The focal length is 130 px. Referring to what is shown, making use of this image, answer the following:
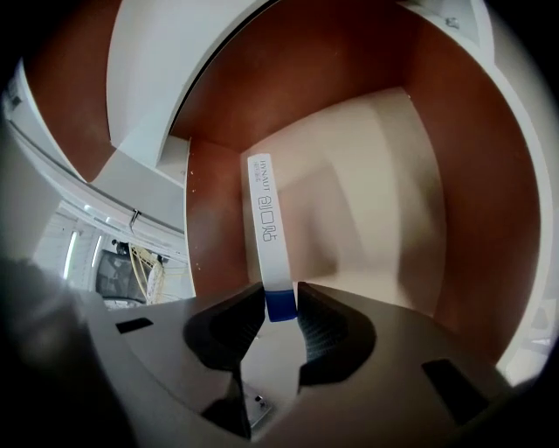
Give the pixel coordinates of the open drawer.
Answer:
(368, 87)

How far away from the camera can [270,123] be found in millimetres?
160

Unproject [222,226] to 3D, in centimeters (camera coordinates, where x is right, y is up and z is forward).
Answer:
(-8.8, -0.9, 19.2)

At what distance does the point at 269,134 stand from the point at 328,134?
92 millimetres

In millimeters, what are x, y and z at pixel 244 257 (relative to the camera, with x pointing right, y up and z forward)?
(-60, -64, 220)

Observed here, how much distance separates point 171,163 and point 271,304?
0.212 m

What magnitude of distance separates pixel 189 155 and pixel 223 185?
0.066 metres

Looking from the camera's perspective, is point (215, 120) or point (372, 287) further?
point (215, 120)

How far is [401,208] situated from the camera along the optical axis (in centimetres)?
9.9

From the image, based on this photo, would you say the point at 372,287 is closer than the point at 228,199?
Yes

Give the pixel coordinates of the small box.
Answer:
(268, 230)

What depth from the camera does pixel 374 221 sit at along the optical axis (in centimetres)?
11.5

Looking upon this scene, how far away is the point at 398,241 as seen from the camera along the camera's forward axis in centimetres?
10.1

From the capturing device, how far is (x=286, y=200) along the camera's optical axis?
0.172 meters

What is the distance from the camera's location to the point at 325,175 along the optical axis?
141mm

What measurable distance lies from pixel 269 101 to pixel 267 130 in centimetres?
5.0

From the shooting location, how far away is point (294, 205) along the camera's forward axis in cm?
16.5

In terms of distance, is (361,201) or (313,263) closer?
(361,201)

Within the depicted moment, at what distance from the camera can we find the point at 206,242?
0.170m
